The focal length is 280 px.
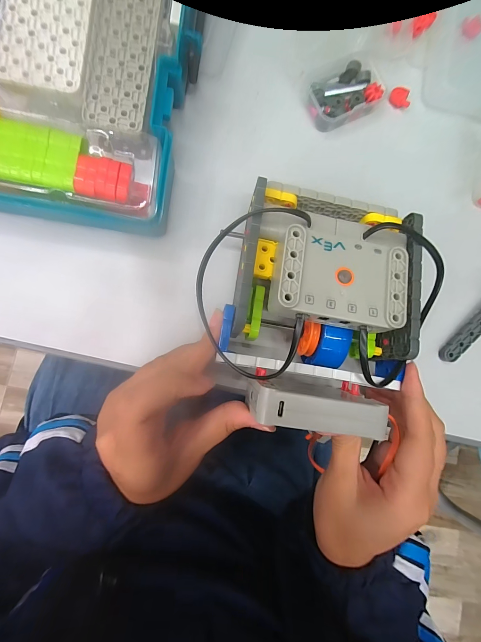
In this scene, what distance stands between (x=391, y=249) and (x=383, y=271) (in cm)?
1.5

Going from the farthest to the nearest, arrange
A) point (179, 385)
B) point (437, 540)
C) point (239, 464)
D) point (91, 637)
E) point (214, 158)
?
point (437, 540) → point (239, 464) → point (214, 158) → point (91, 637) → point (179, 385)

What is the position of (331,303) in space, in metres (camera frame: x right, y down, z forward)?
(0.051, -0.010, 0.157)

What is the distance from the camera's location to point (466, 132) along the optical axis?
0.252 meters

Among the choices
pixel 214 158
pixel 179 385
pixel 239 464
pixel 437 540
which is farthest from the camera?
pixel 437 540

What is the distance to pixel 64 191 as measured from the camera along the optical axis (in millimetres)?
170

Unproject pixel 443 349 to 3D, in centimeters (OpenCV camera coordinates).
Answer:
(17.1, 2.4, 23.6)

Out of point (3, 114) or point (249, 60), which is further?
point (249, 60)

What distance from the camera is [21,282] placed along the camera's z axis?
0.752 ft

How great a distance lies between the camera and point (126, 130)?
18.1 centimetres

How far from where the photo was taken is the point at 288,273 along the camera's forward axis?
155mm

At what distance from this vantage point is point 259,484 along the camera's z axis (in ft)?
1.164

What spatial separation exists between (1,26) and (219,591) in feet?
1.342

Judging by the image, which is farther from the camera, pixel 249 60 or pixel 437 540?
pixel 437 540

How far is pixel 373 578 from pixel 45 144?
35.6 centimetres

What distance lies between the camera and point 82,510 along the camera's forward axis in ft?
0.598

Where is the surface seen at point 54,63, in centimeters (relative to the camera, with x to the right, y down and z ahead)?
(-11.4, -15.7, 17.1)

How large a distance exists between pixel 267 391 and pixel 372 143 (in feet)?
0.784

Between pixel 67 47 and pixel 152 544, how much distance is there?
0.363m

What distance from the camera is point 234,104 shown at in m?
0.234

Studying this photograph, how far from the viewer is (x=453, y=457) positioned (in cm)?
88.2

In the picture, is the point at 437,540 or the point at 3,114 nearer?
the point at 3,114

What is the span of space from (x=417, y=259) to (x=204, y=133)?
0.190 meters
